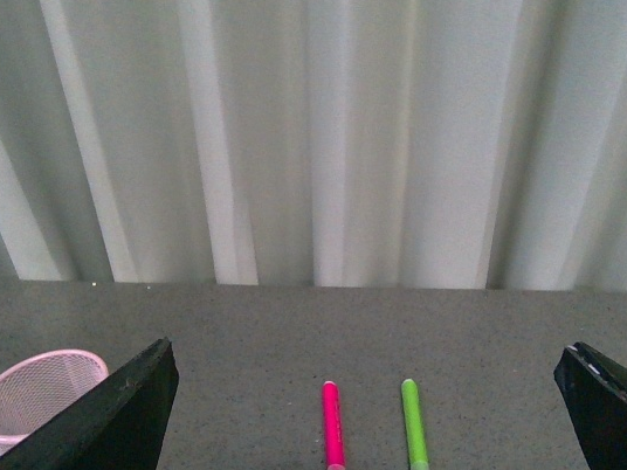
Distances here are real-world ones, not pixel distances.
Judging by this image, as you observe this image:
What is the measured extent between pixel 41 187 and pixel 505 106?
1.942ft

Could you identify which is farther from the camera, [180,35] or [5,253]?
[5,253]

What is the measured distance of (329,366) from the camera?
0.510 metres

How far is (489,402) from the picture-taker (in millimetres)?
458

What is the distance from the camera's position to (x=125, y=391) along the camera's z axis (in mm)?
80

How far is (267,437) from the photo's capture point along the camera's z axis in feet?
1.404

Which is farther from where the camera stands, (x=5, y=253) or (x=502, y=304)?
(x=5, y=253)

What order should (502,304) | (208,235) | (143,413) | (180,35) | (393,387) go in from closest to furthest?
(143,413) → (393,387) → (180,35) → (502,304) → (208,235)

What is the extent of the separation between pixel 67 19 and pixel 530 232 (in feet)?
1.966

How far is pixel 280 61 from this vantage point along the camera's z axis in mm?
556

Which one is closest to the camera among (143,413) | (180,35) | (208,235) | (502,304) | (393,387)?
(143,413)

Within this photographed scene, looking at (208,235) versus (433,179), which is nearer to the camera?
(433,179)

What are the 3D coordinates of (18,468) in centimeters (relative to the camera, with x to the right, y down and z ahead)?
(-4.1, 3.2, 6.3)

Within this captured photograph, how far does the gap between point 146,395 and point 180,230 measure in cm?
61.5

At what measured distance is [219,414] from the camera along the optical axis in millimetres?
453

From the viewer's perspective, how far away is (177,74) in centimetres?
57.6

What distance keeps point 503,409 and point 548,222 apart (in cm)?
26.4

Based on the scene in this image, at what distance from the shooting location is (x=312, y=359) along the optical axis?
0.522 metres

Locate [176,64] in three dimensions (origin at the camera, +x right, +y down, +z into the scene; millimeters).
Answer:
(-166, -205, 570)

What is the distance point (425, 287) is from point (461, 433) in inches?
10.40

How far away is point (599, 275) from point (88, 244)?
75.4cm

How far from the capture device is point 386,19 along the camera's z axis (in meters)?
0.515

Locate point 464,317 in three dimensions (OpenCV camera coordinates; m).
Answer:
(0.193, 0.105, 0.586)
